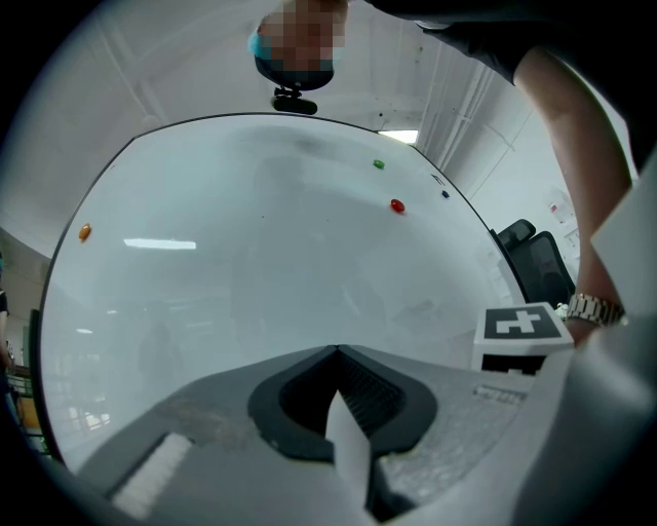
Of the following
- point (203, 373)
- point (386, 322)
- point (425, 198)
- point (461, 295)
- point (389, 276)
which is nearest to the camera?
point (203, 373)

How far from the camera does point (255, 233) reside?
0.165 m

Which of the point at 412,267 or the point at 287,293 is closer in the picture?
the point at 287,293

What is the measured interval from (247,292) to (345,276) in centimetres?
10.3

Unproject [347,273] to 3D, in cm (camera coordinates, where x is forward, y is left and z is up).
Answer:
(17.6, -1.8, -0.9)

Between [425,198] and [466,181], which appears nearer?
[425,198]

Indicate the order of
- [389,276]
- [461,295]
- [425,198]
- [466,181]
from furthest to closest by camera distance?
[466,181], [425,198], [461,295], [389,276]

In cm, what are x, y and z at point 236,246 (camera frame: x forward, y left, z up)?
(15.2, 10.3, 2.1)

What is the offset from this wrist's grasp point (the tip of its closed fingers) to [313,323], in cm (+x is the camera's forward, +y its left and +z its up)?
(3.0, 2.5, -0.1)

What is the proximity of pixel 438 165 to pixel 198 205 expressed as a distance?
3.375 meters

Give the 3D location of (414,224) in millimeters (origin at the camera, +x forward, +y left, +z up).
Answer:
(267, -156, 78)

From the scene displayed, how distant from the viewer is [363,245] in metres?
0.204

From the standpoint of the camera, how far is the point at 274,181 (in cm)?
21.6

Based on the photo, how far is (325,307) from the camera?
0.151 m

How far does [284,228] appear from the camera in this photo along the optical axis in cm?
18.0

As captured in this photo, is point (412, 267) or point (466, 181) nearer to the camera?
point (412, 267)

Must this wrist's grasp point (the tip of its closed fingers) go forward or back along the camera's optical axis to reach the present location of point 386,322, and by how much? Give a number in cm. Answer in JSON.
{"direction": "forward", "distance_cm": 5.1}

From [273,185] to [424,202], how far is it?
33.7 centimetres

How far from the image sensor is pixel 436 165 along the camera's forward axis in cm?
218.7

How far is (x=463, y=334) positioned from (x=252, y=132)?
60.1 centimetres

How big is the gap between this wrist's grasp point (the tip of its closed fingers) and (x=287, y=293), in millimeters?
68

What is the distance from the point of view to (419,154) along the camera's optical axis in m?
0.606

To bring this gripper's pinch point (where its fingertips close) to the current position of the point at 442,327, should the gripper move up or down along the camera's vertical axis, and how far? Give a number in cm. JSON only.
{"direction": "down", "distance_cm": 3.2}

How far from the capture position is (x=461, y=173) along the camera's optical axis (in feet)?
7.141

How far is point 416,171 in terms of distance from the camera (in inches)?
17.18

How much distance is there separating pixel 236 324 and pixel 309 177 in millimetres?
242

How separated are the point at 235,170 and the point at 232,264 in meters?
0.178
